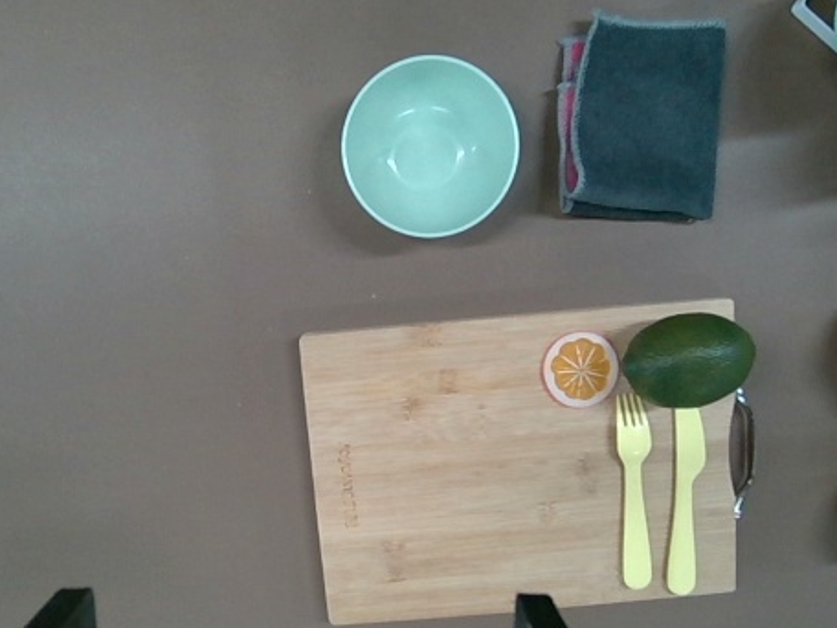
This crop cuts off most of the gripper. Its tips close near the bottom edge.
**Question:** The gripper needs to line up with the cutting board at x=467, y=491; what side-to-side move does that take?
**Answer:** 10 cm right

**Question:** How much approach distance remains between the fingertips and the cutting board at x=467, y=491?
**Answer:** 38 cm

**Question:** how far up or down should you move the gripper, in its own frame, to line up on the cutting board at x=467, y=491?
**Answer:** 9 cm down

